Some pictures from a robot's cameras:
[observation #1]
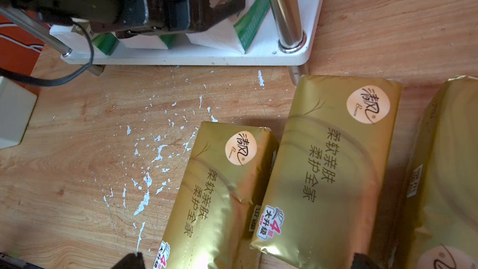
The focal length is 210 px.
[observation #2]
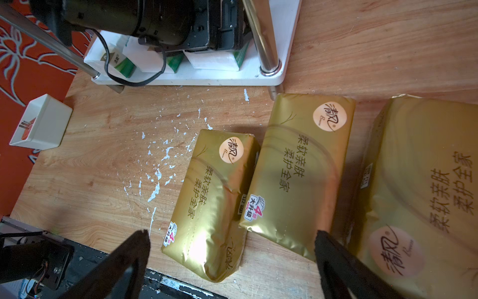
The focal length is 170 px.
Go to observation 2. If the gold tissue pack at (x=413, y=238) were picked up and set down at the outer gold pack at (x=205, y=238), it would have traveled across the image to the left.
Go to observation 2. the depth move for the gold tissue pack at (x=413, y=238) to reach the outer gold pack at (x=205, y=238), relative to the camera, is farther
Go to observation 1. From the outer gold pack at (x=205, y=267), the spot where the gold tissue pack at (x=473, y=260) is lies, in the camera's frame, 16.4 cm to the right, 3.2 cm up and 5.3 cm back.
